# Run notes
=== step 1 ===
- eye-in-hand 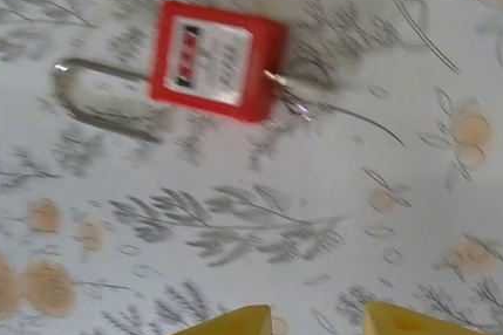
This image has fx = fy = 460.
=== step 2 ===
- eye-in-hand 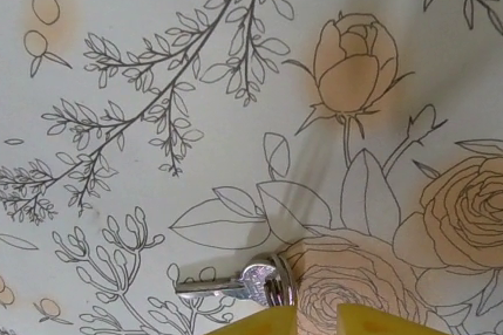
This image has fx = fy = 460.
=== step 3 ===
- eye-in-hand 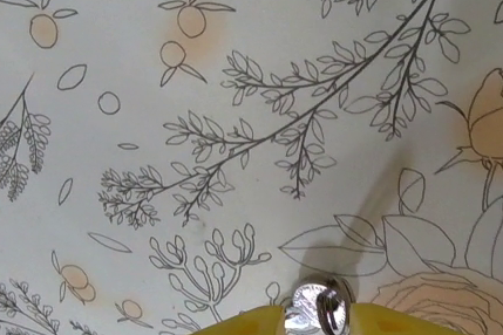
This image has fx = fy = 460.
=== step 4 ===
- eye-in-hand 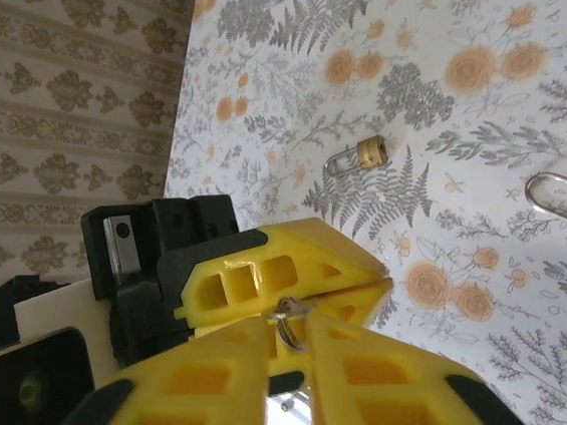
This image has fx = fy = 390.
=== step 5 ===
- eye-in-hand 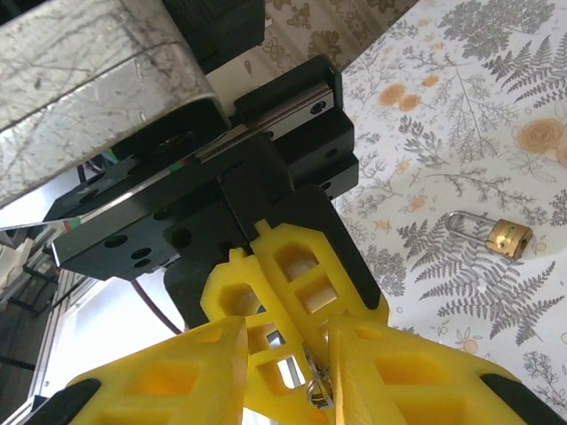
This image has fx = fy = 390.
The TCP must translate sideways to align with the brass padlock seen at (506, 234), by 0.189 meters right.
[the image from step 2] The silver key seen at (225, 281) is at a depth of 0.115 meters.
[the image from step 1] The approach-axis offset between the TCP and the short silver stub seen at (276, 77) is 0.099 meters.
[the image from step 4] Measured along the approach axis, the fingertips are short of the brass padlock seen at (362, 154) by 0.302 meters.
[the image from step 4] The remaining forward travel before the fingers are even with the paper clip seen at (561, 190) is 0.187 meters.
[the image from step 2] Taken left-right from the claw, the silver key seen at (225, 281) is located 0.023 meters left.
